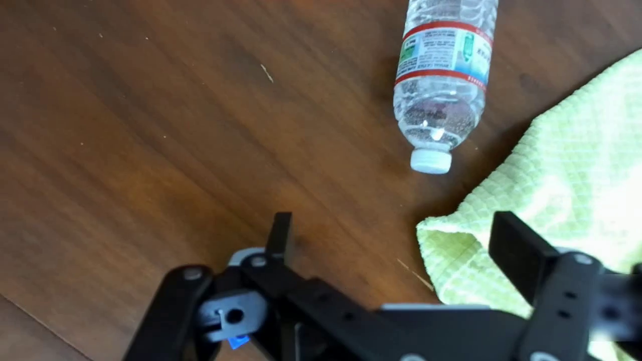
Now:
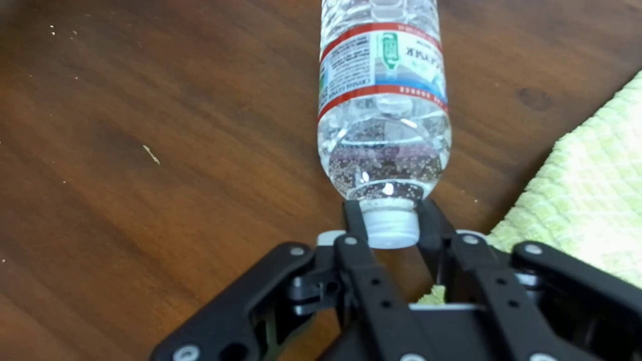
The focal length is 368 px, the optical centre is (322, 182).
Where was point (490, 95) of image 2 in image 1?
[501, 73]
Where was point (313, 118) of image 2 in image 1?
[384, 68]
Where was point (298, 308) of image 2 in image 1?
on the gripper
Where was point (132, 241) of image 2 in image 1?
[256, 138]
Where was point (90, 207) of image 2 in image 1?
[224, 107]
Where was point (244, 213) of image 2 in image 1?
[331, 131]
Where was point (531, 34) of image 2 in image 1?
[539, 31]
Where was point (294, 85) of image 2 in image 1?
[373, 36]
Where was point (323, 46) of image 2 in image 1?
[412, 19]
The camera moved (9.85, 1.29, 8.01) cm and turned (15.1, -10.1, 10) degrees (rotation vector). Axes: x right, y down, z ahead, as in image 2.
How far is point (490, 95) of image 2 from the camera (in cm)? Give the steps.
Match in image 1: (501, 73)
Lens distortion: small
With the camera's turn undone = (501, 73) rotated by (-15.1, 10.1, -10) degrees = (561, 131)
Shift in x = 561 - 490 = 71 px
Pixels from centre = 561 - 322 = 239 px
Depth = (focal length * move right - pixels from centre * move ahead) / shift = (368 * 9.85 - 239 * 8.01) / 71 = (3624.8 - 1914.39) / 71 = 1710.41 / 71 = 24.1 cm
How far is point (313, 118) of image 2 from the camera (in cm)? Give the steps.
Match in image 1: (384, 68)
Lens distortion: small
With the camera's turn undone = (384, 68) rotated by (-15.1, 10.1, -10) degrees = (436, 151)
Shift in x = 436 - 313 = 123 px
Pixels from centre = 436 - 322 = 114 px
Depth = (focal length * move right - pixels from centre * move ahead) / shift = (368 * 9.85 - 114 * 8.01) / 123 = (3624.8 - 913.14) / 123 = 2711.66 / 123 = 22.0 cm
